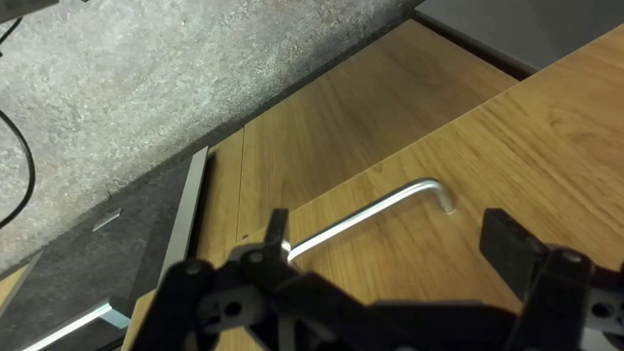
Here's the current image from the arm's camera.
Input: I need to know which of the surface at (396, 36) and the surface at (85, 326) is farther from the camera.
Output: the surface at (396, 36)
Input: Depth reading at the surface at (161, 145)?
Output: 101.4 centimeters
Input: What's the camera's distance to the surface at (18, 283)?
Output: 85.5 centimeters
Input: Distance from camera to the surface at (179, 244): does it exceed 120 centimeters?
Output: no
